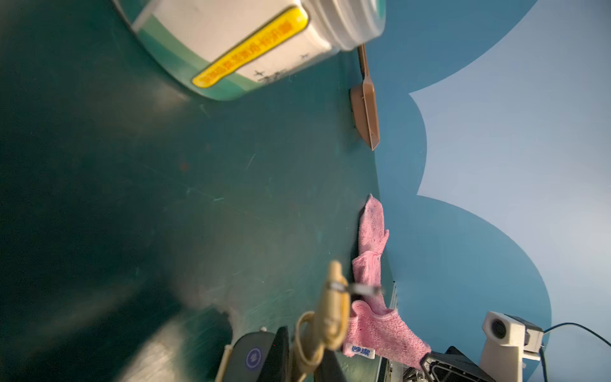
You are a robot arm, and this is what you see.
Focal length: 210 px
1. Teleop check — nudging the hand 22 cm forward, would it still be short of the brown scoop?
yes
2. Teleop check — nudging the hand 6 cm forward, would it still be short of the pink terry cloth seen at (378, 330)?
yes
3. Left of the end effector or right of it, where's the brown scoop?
right
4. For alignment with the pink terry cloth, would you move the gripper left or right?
right
